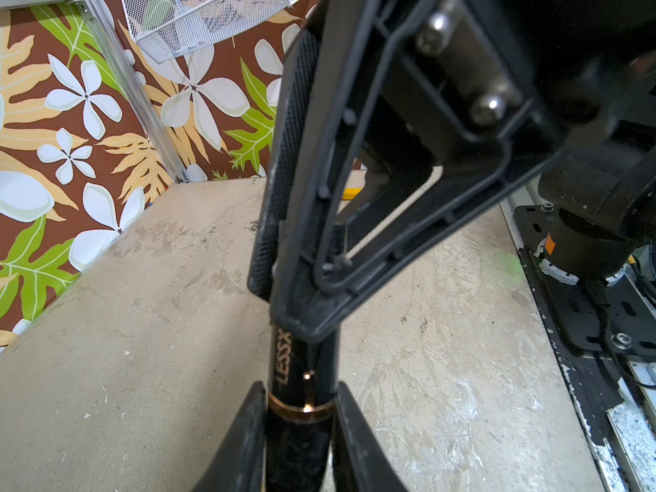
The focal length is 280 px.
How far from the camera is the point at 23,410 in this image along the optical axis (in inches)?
12.07

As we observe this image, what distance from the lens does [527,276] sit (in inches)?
13.48

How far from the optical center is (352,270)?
7.0 centimetres

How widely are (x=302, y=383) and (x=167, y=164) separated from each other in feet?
2.69

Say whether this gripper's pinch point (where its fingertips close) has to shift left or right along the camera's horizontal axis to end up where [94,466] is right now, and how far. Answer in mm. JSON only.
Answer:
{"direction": "left", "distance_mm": 225}

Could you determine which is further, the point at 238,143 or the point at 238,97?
the point at 238,143

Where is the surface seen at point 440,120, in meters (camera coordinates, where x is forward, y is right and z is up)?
(0.070, 0.027, 0.029)

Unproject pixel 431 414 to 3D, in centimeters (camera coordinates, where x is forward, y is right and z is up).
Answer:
(25.8, 9.0, -14.0)

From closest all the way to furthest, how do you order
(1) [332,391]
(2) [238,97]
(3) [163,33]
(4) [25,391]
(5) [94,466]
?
(1) [332,391], (5) [94,466], (4) [25,391], (3) [163,33], (2) [238,97]

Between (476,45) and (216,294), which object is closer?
(476,45)

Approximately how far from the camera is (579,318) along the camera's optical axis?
29.2cm

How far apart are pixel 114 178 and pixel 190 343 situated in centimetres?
47.4

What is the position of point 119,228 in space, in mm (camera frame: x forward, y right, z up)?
(595, -486, 39)

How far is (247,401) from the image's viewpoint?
0.268 feet

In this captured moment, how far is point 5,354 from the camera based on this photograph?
0.37m

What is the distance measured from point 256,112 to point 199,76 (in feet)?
0.46

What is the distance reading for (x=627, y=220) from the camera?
23.3cm

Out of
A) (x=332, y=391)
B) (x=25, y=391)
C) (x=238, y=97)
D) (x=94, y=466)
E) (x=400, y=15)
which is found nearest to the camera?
(x=400, y=15)

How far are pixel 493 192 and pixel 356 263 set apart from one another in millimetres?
38

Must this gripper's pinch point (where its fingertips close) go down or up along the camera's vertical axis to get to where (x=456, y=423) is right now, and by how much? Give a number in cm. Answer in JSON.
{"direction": "down", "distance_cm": 9.3}

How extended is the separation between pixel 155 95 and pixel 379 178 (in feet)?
2.46

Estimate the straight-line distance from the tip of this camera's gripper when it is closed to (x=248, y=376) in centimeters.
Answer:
23.7

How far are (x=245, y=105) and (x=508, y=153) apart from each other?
638 mm

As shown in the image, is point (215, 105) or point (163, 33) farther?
point (215, 105)

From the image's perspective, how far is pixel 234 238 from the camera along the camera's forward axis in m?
0.48

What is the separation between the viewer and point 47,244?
0.46m

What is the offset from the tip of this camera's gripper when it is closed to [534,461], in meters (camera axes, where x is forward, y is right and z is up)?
(0.133, 0.165, -0.104)
